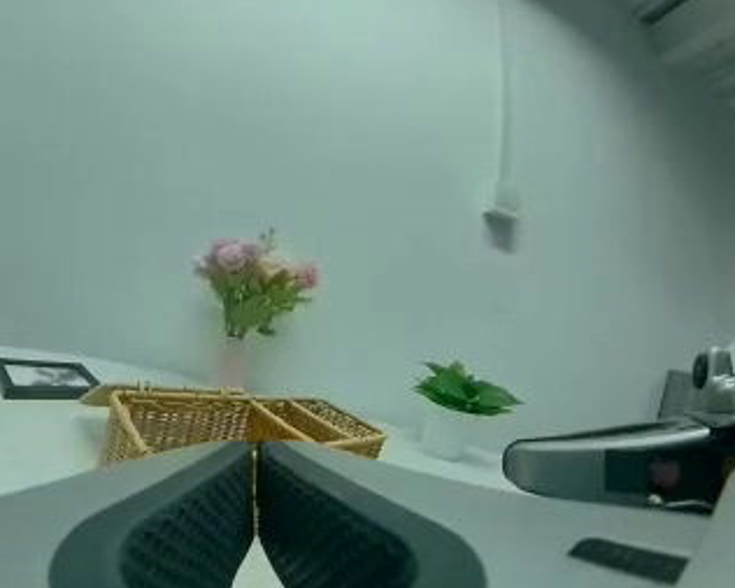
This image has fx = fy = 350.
The surface at (150, 291) appears at a camera distance of 0.662 meters.
The distance separating the surface at (354, 393) and the surface at (533, 391) is roughly 0.535 meters.
The surface at (91, 273) has a depth from the camera of 0.614 meters.
Measured from the camera, the surface at (533, 391) is 1.004 meters away.
The camera sees the surface at (489, 259) at a depth of 0.937 meters.
Between the surface at (468, 412) and the surface at (354, 393), the greater distance from the camera belongs to the surface at (354, 393).
The camera sees the surface at (547, 82) at a depth of 1.021 meters.
